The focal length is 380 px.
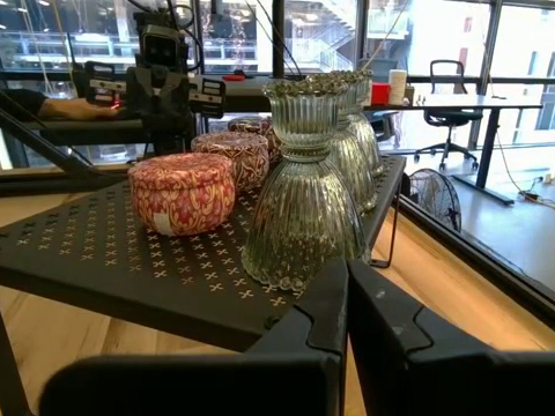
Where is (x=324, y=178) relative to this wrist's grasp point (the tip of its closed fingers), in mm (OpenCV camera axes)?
(1, -33, 71)

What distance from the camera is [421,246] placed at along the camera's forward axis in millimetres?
485

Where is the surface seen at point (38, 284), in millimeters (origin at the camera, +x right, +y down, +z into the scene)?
(-118, 38, 197)

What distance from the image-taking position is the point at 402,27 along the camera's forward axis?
144.11 inches

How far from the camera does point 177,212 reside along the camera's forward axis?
0.727 feet

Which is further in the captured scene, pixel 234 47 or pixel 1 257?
pixel 234 47

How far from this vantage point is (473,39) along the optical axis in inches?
152.13

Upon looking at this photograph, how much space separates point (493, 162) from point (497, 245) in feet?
6.378

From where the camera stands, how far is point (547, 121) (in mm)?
4445

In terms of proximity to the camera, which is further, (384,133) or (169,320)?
(384,133)

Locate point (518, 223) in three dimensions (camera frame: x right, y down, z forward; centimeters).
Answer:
(174.9, 11.3, 254.7)

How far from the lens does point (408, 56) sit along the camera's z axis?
12.435ft

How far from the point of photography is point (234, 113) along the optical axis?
1.117 metres

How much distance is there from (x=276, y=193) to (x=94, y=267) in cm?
10.3

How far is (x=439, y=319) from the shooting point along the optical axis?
66 millimetres

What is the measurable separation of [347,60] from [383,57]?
393 mm

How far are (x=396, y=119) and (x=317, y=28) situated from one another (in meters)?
1.198

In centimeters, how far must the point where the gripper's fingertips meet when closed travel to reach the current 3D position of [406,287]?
32.7

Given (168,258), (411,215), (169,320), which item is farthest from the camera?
(411,215)

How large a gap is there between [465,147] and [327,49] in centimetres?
191.2

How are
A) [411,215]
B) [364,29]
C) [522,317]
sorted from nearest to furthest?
[522,317] < [411,215] < [364,29]

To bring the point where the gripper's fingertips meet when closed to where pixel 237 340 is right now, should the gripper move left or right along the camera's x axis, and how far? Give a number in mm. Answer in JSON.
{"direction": "left", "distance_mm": 38}

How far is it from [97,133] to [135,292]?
930mm

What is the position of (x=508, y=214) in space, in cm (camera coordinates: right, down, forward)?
(177.0, 4.8, 270.4)

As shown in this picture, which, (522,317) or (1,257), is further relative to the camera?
(522,317)

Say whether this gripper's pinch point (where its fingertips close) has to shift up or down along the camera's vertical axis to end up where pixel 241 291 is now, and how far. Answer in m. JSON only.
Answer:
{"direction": "down", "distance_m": 0.020}

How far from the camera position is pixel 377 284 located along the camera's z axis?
0.272 feet
